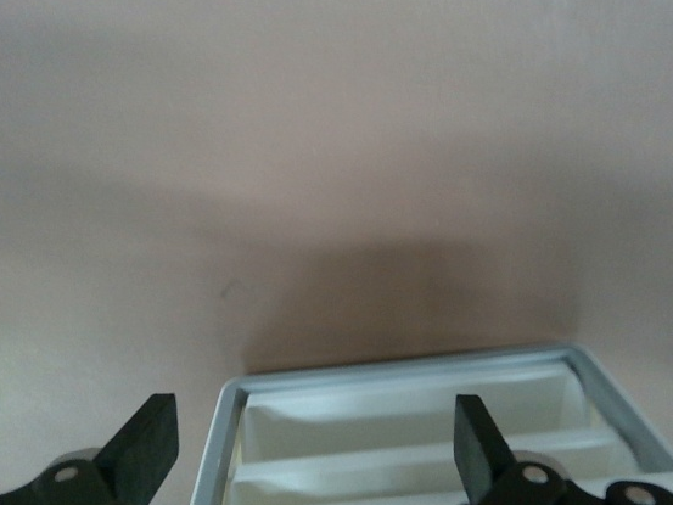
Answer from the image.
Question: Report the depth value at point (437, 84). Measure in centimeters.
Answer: I'd say 28.6 cm.

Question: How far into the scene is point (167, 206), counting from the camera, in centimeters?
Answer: About 32.1 cm.

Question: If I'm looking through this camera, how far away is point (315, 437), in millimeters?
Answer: Roughly 376 mm from the viewpoint.

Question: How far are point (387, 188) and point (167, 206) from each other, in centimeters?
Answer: It's about 14.9 cm.

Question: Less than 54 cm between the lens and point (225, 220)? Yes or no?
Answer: yes

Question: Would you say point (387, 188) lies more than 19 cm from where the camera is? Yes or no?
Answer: yes

